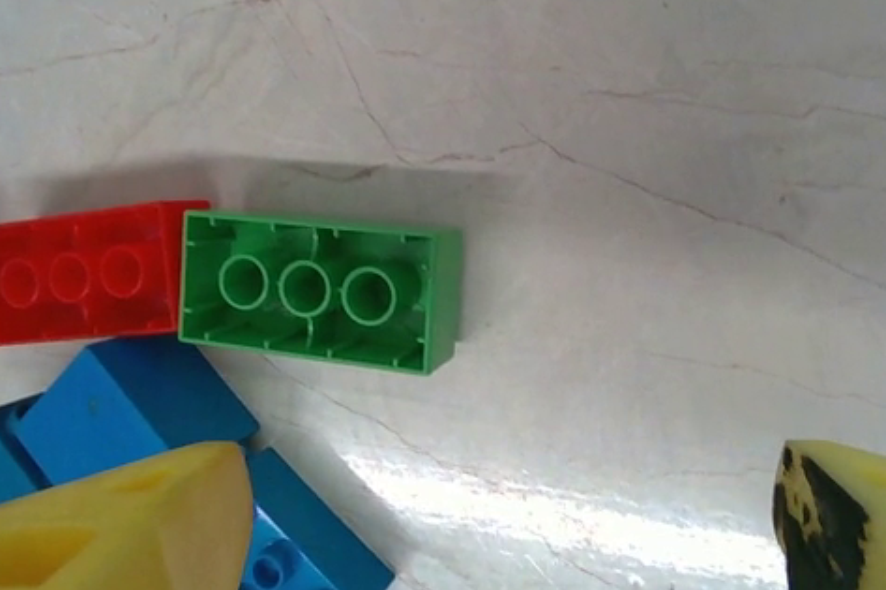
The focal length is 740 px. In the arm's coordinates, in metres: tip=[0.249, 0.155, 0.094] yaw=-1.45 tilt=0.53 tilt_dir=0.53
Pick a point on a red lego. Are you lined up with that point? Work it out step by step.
Red lego: at (81, 272)
Spot straight below the gripper: (589, 358)
Gap right in the picture ~ -0.128 m
Gap up in the picture ~ 0.022 m
Picture right, in the arm's axes = (cos(yaw), sin(yaw)) = (cos(-1.45), sin(-1.45)) = (0.121, -0.993)
Picture up, in the arm's axes = (-sin(yaw), cos(yaw)) = (0.993, 0.121)
Move = gap right * picture right + gap up * picture up = -0.128 * (0.121, -0.993) + 0.022 * (0.993, 0.121) = (0.006, 0.130) m
Target = tip + move = (0.249, 0.155) + (0.006, 0.130) = (0.255, 0.285) m
Distance to move = sqrt(0.006**2 + 0.130**2) = 0.130 m
Lined up (within 0.02 m)? 0.130 >= 0.02, so no
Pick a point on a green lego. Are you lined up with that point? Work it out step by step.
Green lego: at (321, 291)
Spot straight below the gripper: (589, 358)
Gap right in the picture ~ -0.060 m
Gap up in the picture ~ 0.017 m
Picture right, in the arm's axes = (cos(yaw), sin(yaw)) = (cos(-1.45), sin(-1.45)) = (0.121, -0.993)
Picture up, in the arm's axes = (-sin(yaw), cos(yaw)) = (0.993, 0.121)
Move = gap right * picture right + gap up * picture up = -0.060 * (0.121, -0.993) + 0.017 * (0.993, 0.121) = (0.010, 0.062) m
Target = tip + move = (0.249, 0.155) + (0.010, 0.062) = (0.259, 0.217) m
Distance to move = sqrt(0.010**2 + 0.062**2) = 0.063 m
Lined up (within 0.02 m)? 0.063 >= 0.02, so no
